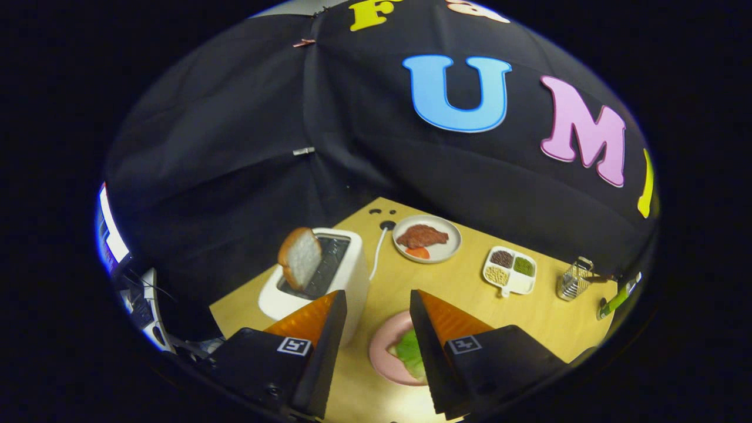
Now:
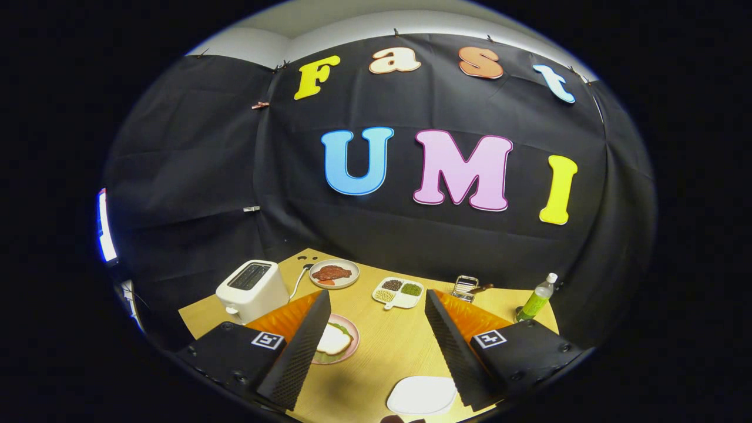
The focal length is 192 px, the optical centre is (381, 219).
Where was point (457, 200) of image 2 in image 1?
[586, 162]
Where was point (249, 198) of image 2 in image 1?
[300, 138]
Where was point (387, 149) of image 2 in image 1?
[506, 83]
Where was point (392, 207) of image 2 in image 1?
[511, 154]
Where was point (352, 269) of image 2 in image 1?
[448, 231]
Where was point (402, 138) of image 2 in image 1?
[522, 77]
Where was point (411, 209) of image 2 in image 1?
[537, 161]
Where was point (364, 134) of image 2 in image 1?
[470, 61]
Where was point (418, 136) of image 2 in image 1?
[543, 79]
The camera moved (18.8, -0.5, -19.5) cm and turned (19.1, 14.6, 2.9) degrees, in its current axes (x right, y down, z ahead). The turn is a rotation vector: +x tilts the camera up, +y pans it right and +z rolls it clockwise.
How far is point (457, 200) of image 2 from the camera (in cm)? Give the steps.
In image 1: (586, 162)
Lens distortion: too large to triangulate
Depth by eye ≈ 63.0 cm
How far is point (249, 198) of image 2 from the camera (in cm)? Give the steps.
In image 1: (300, 138)
Lens distortion: too large to triangulate
Depth by eye ≈ 91.7 cm
